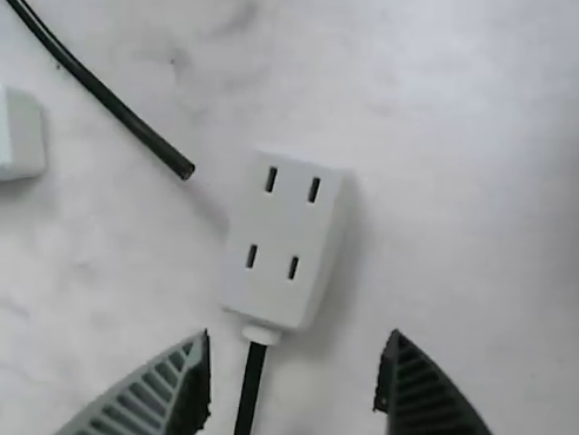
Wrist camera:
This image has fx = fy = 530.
How far does the outlet extend at its longest in millimetres? -> 45 mm
How much jaw opening does the outlet require in millimetres? -> 30 mm
Work out how far the outlet at (286,251) is from the table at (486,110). Give it in millimetres. -> 60 mm
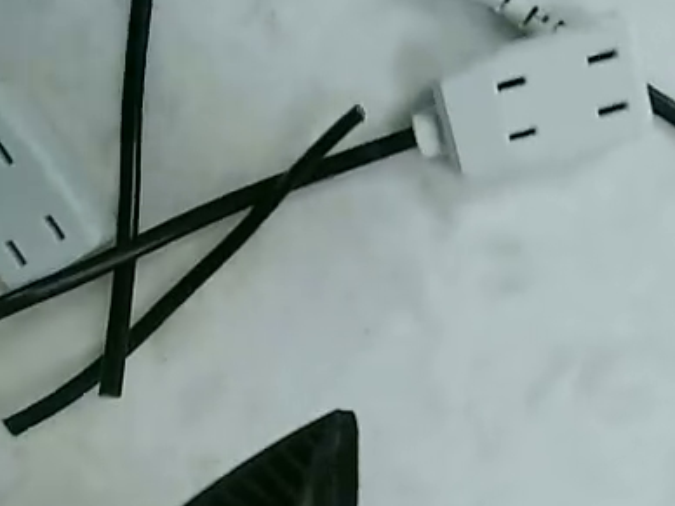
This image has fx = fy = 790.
How far does the socket extend at its longest in millimetres? -> 54 mm
How much jaw opening does the socket require in millimetres? -> 29 mm
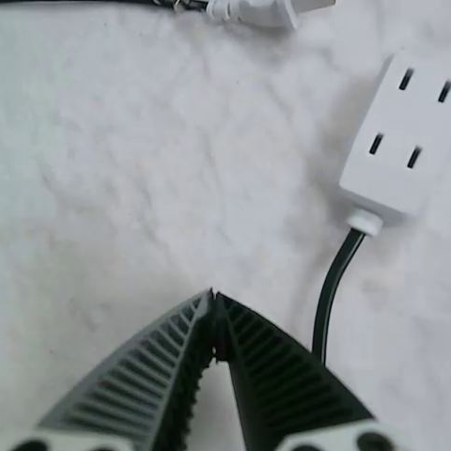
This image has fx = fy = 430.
How far does the outlet socket extend at its longest in millimetres? -> 44 mm
How much jaw opening does the outlet socket require in millimetres? -> 24 mm
